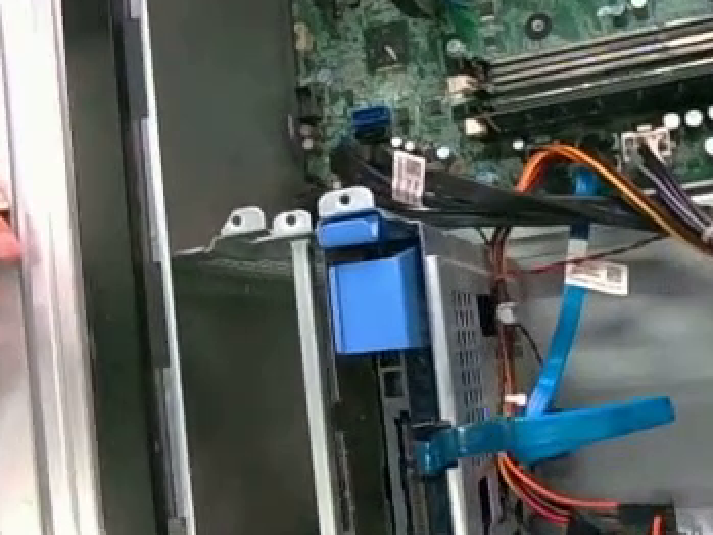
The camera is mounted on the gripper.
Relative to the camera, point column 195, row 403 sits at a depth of 0.287 meters.
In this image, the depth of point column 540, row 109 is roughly 0.333 meters.
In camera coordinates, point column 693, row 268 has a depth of 0.348 meters.
